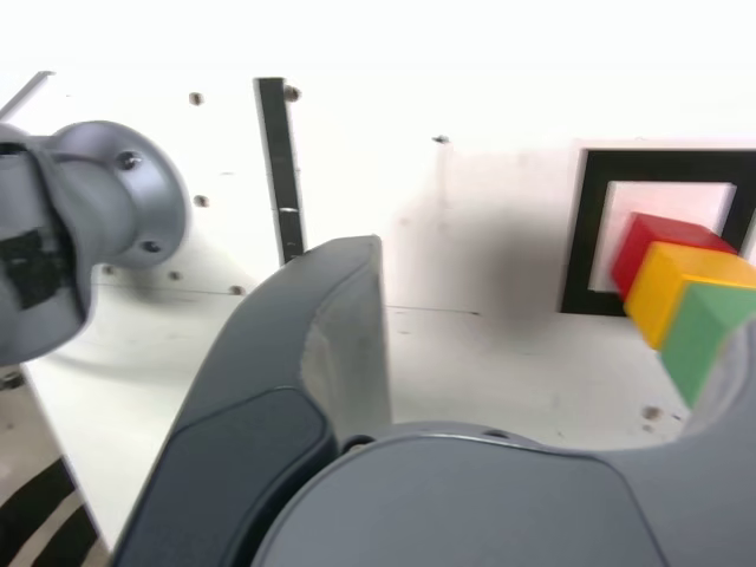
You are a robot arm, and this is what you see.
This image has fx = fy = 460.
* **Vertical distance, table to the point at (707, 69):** 0.0 cm
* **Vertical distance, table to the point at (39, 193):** 8.7 cm
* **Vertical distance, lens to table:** 28.0 cm
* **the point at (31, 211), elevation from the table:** 9.5 cm
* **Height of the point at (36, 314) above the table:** 11.3 cm
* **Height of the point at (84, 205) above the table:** 6.1 cm
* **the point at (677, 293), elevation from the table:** 7.8 cm
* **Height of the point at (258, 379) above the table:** 22.3 cm
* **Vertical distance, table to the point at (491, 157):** 0.0 cm
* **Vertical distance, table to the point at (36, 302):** 11.1 cm
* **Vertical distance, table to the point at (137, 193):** 2.1 cm
